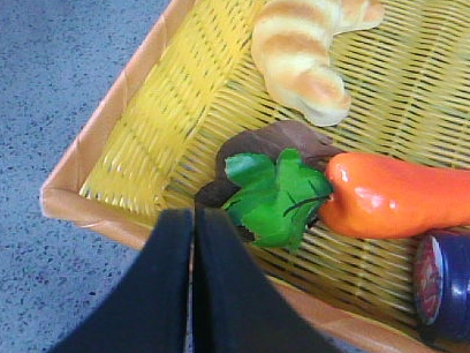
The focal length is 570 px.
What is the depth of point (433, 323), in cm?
24.8
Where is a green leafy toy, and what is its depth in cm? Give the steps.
Pixel: (279, 197)
Endpoints: (275, 246), (279, 153)
Apparent size = sqrt((279 - 275)**2 + (246 - 153)**2) = 93 px
Physical size ~ 4.2 cm
Depth = focal length * physical size / apparent size = 570 * 4.2 / 93 = 25.7 cm
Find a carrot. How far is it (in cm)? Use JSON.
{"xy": [386, 197], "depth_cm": 26.2}
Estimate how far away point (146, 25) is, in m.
0.399
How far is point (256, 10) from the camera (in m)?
0.377
